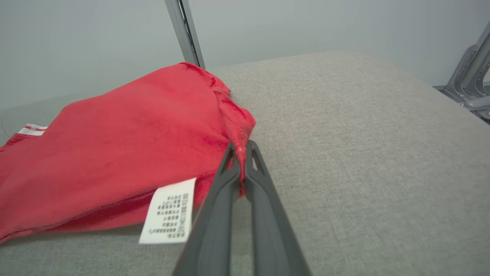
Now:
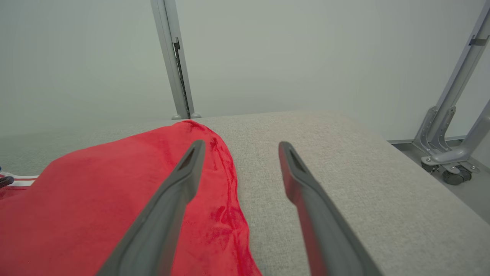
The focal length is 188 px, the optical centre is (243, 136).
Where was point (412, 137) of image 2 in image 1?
[445, 82]
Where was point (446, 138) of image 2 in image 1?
[484, 83]
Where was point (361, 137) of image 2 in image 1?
[385, 71]
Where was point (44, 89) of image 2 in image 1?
[60, 58]
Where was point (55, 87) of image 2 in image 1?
[69, 55]
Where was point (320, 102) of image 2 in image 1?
[340, 47]
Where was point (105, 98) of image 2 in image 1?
[118, 62]
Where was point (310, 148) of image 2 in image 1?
[326, 83]
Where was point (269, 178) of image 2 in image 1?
[280, 112]
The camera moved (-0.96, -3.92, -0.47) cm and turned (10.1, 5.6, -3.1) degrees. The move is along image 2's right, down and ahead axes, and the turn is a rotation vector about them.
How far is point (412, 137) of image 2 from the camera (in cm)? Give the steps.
Match in image 1: (445, 82)
Lens distortion: too large to triangulate
Depth ≈ 80.3 cm
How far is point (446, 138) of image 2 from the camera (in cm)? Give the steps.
Match in image 1: (484, 83)
Lens distortion: too large to triangulate
Depth ≈ 75.4 cm
